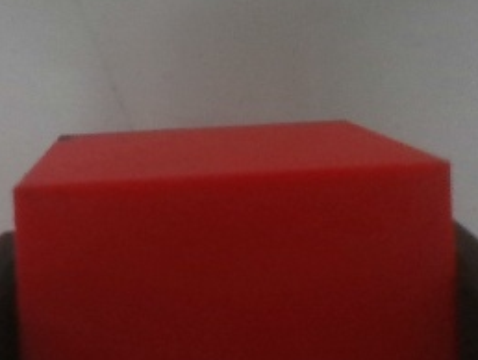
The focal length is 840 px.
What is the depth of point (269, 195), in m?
0.100
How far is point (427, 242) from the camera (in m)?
0.103
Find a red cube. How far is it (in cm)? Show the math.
Position in the image: (234, 251)
Endpoints: (17, 266), (452, 266)
Size in the image = 452 - 17 = 435 px
Real size ≈ 5.2 cm
Distance from the camera = focal length · real size / size in the image = 840 · 5.2 / 435 = 10.0 cm
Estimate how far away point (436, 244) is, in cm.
10.3
